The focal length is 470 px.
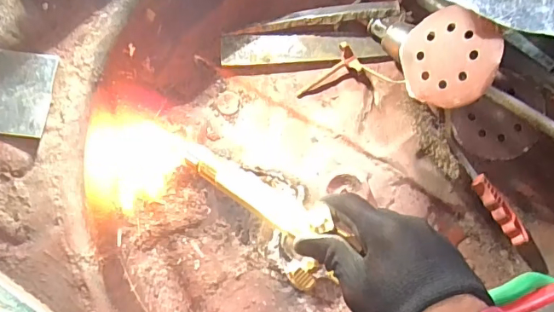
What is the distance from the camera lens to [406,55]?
57.7cm

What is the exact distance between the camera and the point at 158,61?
60.9 cm

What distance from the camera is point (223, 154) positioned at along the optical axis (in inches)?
24.64

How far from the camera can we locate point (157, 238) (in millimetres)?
610

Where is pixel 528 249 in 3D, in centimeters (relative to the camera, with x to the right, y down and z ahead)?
(32.1, 11.9, 60.7)

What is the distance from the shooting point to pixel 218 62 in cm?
64.5

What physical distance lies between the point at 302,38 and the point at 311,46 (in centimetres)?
1.5

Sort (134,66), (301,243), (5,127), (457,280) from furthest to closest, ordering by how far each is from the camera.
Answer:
(134,66)
(5,127)
(301,243)
(457,280)

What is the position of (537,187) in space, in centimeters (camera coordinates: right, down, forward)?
(33.5, 4.1, 61.1)

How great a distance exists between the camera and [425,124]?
56.9 cm

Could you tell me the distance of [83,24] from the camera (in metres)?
0.500

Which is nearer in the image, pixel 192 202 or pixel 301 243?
pixel 301 243

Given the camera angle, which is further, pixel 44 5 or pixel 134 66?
pixel 134 66

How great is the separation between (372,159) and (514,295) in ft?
0.823

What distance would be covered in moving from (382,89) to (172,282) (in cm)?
36.9

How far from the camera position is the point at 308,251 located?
0.372 metres

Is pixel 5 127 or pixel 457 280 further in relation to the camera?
pixel 5 127

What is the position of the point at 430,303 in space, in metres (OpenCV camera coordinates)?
(0.098, 0.093, 0.301)

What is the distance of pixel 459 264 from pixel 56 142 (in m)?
0.400

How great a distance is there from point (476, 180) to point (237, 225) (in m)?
0.309

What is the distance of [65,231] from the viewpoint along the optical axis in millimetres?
482

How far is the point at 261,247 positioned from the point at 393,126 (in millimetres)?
231

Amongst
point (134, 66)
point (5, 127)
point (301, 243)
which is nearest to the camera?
point (301, 243)
